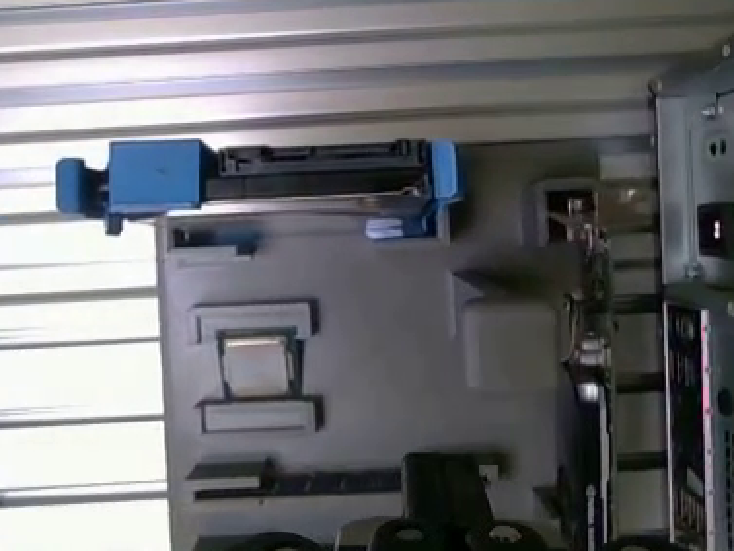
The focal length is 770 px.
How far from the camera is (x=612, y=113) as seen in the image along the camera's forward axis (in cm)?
37.4

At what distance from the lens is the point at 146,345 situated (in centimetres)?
38.4

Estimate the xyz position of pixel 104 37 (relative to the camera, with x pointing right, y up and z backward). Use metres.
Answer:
(-0.130, 0.117, -0.377)

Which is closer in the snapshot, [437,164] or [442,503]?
[442,503]

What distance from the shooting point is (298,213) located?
236mm

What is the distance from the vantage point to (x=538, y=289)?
374 mm

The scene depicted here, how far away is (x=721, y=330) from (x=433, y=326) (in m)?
0.130

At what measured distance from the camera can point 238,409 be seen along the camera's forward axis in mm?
371

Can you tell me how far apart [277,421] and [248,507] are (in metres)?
0.042

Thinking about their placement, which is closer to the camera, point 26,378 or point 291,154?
point 291,154

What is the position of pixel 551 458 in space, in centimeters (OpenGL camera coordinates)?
(9.0, -8.9, -37.8)

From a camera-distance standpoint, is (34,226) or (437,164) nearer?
(437,164)

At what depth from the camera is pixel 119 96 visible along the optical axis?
378mm

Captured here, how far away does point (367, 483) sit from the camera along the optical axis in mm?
370

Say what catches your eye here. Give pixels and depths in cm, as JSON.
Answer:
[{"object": "chip", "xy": [252, 361], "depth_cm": 36.9}, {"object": "ram", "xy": [289, 483], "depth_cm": 37.3}]

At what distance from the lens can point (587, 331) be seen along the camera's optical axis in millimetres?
308

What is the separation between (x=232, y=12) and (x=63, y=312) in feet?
0.558

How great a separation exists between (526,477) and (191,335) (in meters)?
0.176
